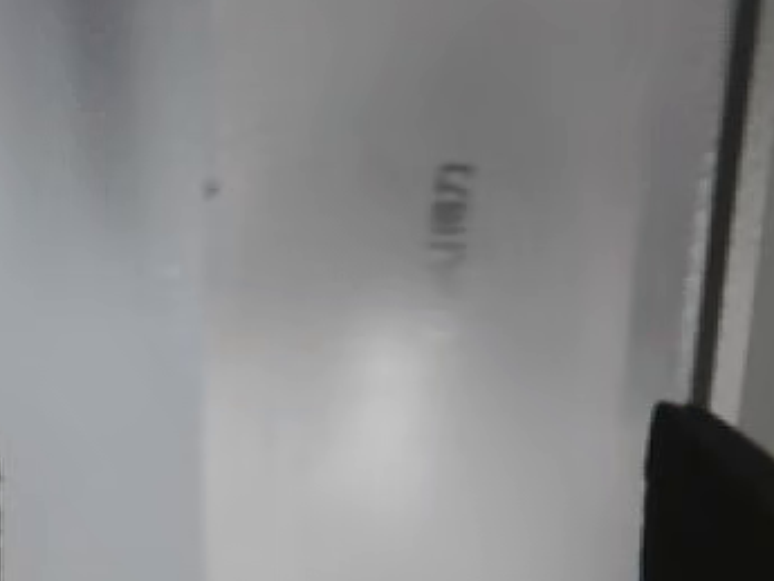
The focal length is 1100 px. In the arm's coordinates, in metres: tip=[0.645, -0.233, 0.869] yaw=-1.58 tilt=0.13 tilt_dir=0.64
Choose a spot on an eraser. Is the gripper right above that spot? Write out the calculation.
Eraser: at (458, 209)
Spot straight below the gripper: (333, 346)
Offset right in the picture ≈ 0.017 m
Offset up in the picture ≈ 0.021 m
Picture right, in the arm's axes = (cos(yaw), sin(yaw)) = (cos(-1.58), sin(-1.58)) = (-0.009, -1.000)
Picture up, in the arm's axes = (-sin(yaw), cos(yaw)) = (1.000, -0.009)
Move = offset right × picture right + offset up × picture up = 0.017 × (-0.009, -1.000) + 0.021 × (1.000, -0.009) = (0.021, -0.017) m
Goal = tip + move = (0.645, -0.233) + (0.021, -0.017) = (0.666, -0.250) m
Distance to move = √(0.021² + (-0.017)²) = 0.027 m
Lined up (within 0.02 m)? 0.027 ≥ 0.02, so no
